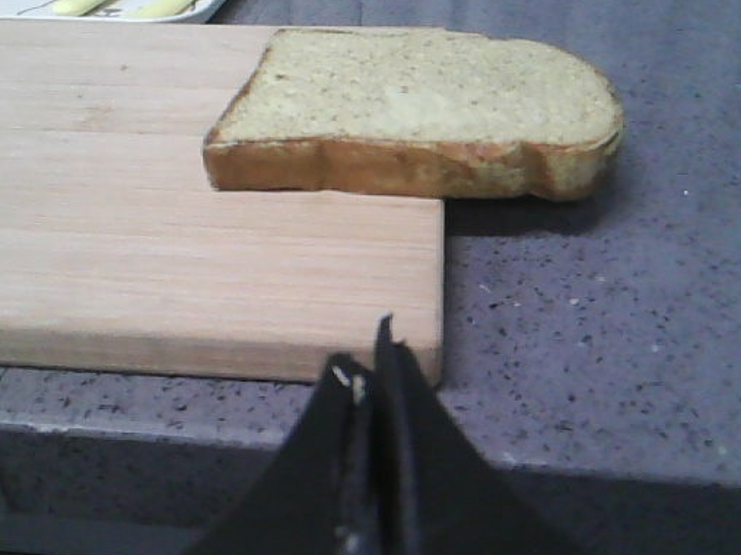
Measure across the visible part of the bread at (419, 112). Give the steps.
Actual size ≈ 14.0 cm
Edge pixels: (229, 105), (621, 120)
Apparent size = √((621 - 229)² + (120 - 105)²) = 392 px
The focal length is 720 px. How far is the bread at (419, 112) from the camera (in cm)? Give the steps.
Distance = focal length · actual size / apparent size = 720 · 14.0 / 392 = 25.7 cm
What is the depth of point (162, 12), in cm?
43.6
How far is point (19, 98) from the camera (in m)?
0.32
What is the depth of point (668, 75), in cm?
36.6
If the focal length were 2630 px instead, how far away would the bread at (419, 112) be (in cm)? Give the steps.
Distance = focal length · actual size / apparent size = 2630 · 14.0 / 392 = 93.9 cm
